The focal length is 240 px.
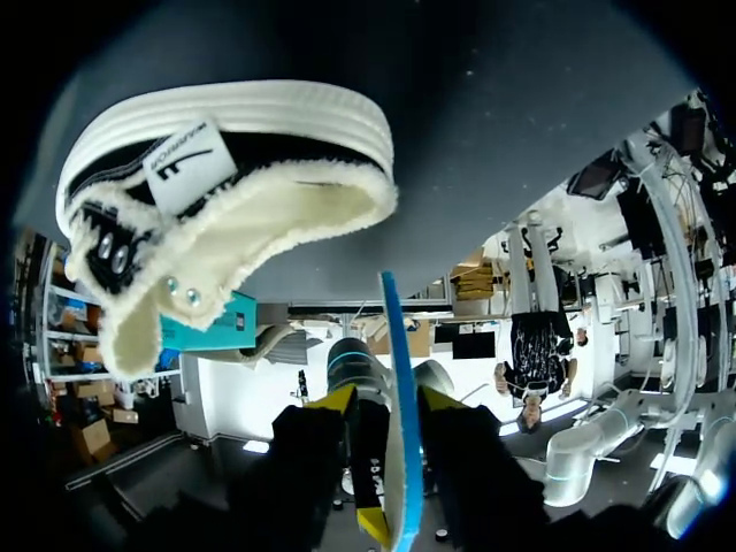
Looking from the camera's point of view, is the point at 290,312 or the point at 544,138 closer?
the point at 544,138

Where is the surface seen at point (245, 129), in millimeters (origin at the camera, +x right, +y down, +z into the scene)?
(-53, -63, 64)

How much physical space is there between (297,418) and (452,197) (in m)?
0.188

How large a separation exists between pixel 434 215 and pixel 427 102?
0.130 m

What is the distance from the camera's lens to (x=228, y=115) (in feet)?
0.197

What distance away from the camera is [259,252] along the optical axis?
12.7 centimetres

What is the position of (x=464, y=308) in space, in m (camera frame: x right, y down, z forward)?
(1.147, 0.210, 3.328)

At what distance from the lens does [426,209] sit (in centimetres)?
20.7

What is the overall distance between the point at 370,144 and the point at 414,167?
0.229 ft

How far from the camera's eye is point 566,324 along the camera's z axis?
5.069 feet

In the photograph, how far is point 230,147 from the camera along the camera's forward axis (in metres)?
0.064

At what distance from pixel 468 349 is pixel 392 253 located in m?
3.019

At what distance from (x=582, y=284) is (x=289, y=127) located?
3920mm

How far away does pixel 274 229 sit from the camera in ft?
0.415

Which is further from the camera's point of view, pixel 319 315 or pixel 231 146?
pixel 319 315

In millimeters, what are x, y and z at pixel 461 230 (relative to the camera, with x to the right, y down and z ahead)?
(86, -70, 250)

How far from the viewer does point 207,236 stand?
0.109m

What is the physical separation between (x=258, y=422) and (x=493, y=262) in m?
4.158

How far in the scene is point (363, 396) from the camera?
0.290 m

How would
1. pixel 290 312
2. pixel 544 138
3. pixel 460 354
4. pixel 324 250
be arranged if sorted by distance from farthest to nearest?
1. pixel 460 354
2. pixel 290 312
3. pixel 324 250
4. pixel 544 138

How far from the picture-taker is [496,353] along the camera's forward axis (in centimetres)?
284.9

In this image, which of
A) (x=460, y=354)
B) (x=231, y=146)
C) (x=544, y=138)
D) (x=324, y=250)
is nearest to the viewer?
(x=231, y=146)
